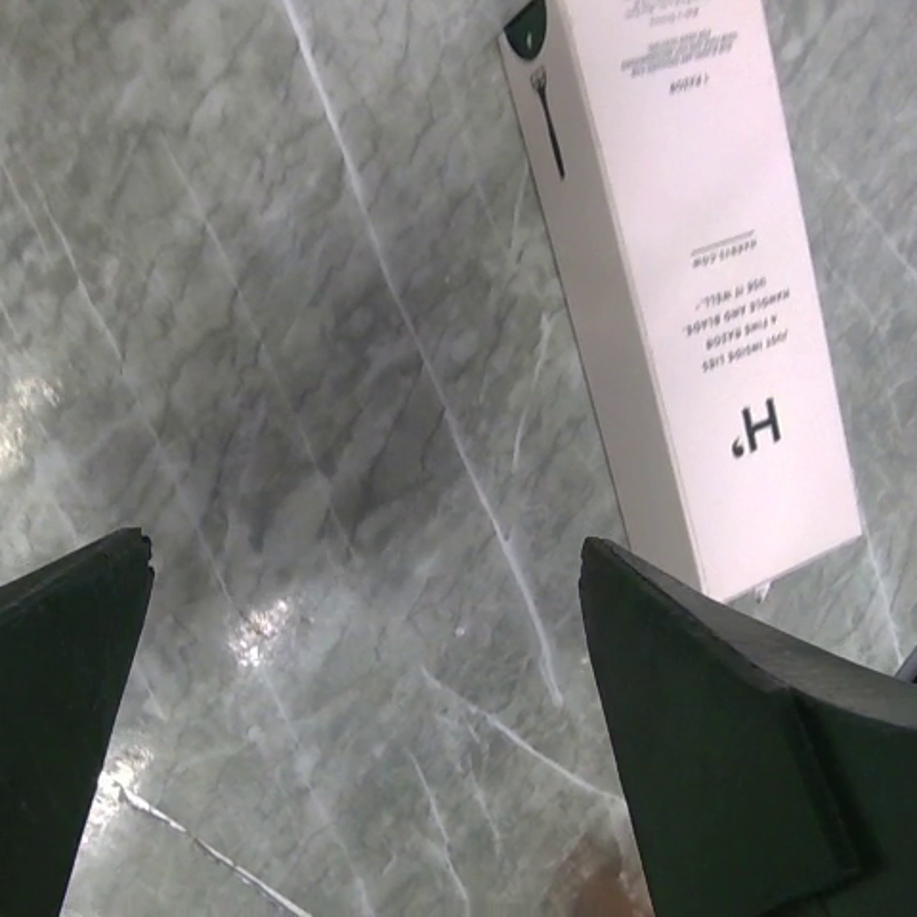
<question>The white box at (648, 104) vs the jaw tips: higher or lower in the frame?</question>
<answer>higher</answer>
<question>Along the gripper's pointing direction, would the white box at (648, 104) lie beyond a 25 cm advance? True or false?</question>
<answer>false</answer>
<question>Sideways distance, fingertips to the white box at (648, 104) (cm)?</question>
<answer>right 6.7 cm</answer>
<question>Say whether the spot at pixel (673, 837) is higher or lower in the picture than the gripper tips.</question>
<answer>lower</answer>
